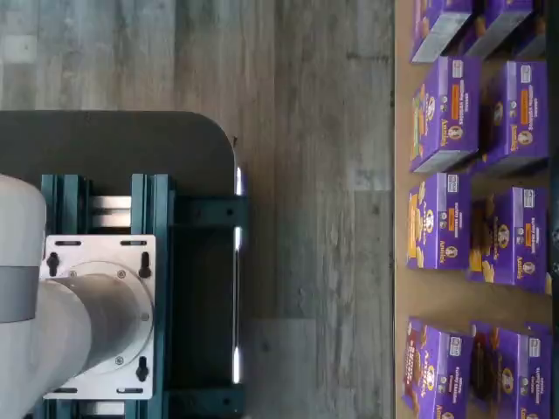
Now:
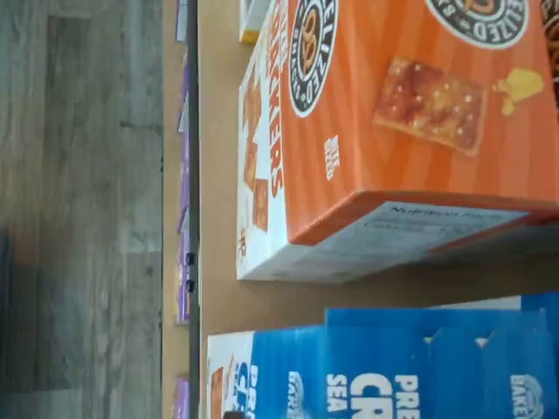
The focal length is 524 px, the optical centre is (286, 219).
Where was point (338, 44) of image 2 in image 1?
out of view
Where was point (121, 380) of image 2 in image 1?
[351, 314]
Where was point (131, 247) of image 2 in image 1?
[358, 185]
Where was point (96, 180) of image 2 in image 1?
[324, 116]
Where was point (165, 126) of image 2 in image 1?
[396, 54]
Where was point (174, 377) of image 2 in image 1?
[407, 318]
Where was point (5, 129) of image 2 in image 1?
[240, 67]
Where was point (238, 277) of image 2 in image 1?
out of view
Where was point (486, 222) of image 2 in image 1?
out of view
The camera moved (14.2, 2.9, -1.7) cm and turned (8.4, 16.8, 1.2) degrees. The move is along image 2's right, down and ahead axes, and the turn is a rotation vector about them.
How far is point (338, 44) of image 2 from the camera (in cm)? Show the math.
Match in image 1: out of view, so can't triangulate
Depth by eye ≈ 16.9 cm
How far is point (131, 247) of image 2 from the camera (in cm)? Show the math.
Match in image 1: (358, 185)
Lens distortion: small
Without the rotation = (358, 185) rotated by (-8.4, -16.8, -1.2) degrees = (203, 263)
Parallax in x = 203 - 131 = 72 px
Pixels from centre = 203 - 286 = -83 px
Depth = (focal length · move right - pixels from centre · move ahead) / parallax = (524 · 14.2 - (-83) · (-1.7)) / 72 = (7440.8 - 141.1) / 72 = 7299.7 / 72 = 101.4 cm
